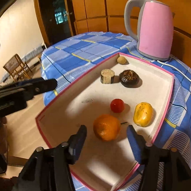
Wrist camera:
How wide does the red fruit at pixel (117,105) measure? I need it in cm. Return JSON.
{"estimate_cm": 2.5}
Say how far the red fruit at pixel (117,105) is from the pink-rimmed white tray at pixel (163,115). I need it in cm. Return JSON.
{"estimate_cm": 8.4}
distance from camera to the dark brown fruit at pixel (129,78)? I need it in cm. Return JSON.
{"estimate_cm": 19.2}
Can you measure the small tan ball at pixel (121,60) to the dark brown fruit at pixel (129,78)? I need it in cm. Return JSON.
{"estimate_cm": 9.9}
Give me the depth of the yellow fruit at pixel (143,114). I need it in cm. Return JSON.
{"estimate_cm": 13.8}
